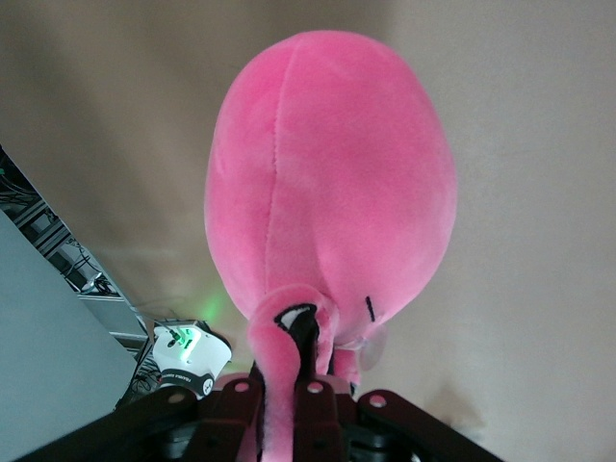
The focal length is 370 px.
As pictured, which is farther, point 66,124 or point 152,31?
point 66,124

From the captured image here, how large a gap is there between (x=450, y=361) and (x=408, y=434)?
31.36 inches

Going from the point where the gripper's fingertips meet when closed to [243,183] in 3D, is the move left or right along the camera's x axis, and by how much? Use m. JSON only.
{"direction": "left", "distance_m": 0.022}

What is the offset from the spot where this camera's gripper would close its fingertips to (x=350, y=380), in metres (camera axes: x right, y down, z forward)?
(0.029, 0.006, 0.011)

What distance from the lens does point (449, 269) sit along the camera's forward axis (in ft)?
2.050

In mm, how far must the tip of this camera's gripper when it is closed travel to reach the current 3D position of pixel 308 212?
74

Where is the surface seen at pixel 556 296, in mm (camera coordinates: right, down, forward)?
(406, 102, 610)

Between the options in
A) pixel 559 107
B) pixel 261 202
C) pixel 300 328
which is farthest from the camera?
pixel 559 107

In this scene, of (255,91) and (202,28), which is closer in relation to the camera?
(255,91)

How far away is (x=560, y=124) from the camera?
1.403ft

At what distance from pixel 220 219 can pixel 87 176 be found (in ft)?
2.082

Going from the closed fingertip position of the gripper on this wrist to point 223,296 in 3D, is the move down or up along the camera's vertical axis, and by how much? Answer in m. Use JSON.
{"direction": "down", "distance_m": 0.079}

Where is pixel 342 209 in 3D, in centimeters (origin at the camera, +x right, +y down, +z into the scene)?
(1.5, -1.2, 17.7)

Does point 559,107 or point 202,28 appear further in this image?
point 202,28

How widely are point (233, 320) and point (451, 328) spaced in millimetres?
503

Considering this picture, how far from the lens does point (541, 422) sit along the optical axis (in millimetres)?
881

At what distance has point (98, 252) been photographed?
855mm

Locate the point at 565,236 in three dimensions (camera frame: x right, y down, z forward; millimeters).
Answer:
(364, 2, 529)

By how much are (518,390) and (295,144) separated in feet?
2.883

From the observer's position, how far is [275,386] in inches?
4.92

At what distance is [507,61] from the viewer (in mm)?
394

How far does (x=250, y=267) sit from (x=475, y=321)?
64.4 centimetres

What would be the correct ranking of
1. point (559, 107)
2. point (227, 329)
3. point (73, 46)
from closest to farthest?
point (559, 107)
point (73, 46)
point (227, 329)

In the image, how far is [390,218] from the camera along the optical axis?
7.23 inches

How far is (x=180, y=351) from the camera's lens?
96.8 cm

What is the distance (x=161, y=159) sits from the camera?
0.609 meters

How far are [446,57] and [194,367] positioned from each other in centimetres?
89.1
